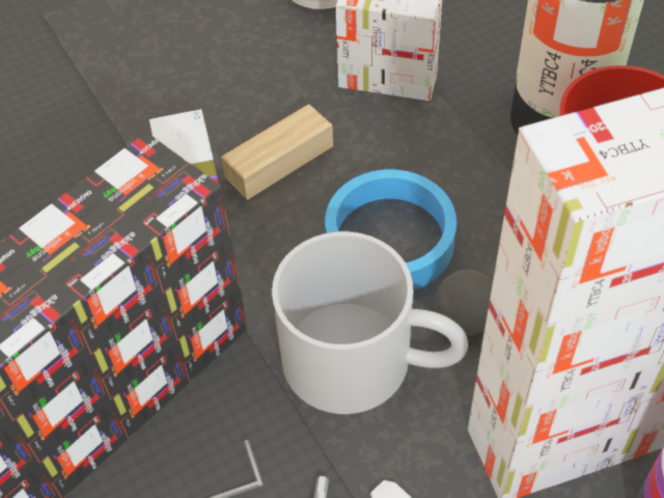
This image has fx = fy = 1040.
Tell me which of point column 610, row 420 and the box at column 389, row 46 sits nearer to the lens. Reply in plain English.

It's point column 610, row 420.

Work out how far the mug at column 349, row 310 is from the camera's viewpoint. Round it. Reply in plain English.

Close to 0.70 metres.

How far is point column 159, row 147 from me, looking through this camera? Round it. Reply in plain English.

Roughly 0.59 metres.

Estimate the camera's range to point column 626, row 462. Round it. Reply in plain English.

0.64 metres from the camera.

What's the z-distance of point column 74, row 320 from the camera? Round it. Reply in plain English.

0.54 metres from the camera.

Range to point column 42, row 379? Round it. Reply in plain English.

0.55 metres from the camera.

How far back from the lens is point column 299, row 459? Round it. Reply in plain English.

0.65 metres.

